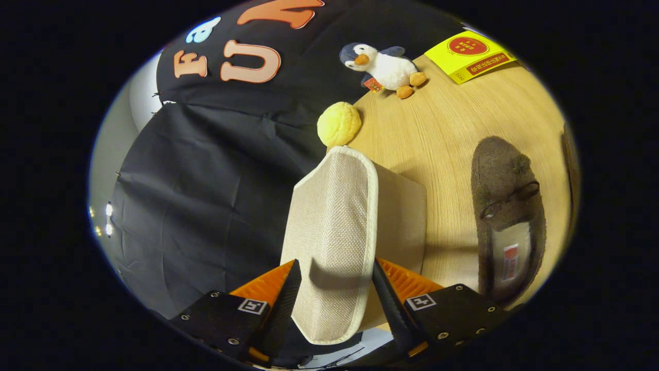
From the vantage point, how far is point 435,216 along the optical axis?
224 millimetres

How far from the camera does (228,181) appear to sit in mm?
788

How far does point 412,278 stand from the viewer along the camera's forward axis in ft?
0.319

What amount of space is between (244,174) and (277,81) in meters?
0.602

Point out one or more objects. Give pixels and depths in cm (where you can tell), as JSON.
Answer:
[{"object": "penguin plush", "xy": [383, 64]}, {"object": "yellow booklet", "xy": [468, 54]}, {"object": "brown fuzzy shoe", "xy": [507, 206]}, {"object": "yellow bumpy ball", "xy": [339, 123], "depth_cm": 49.5}, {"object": "wooden table", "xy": [443, 129], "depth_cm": 23.6}]

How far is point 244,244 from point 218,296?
818 millimetres

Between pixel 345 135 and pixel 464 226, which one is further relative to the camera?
pixel 345 135

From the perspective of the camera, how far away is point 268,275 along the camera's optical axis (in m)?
0.107

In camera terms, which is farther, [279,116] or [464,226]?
[279,116]

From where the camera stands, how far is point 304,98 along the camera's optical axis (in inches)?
30.61

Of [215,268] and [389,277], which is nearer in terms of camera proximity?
[389,277]

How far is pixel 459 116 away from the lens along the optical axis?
203 mm

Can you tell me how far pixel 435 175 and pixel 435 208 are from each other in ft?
0.204

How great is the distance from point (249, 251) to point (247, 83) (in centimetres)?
101.4

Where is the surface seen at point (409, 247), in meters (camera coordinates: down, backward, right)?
(0.084, -0.197, 0.099)

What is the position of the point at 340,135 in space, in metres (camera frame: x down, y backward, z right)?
(-0.210, -0.521, 0.018)

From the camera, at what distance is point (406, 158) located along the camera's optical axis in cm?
30.9

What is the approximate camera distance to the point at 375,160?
1.307ft
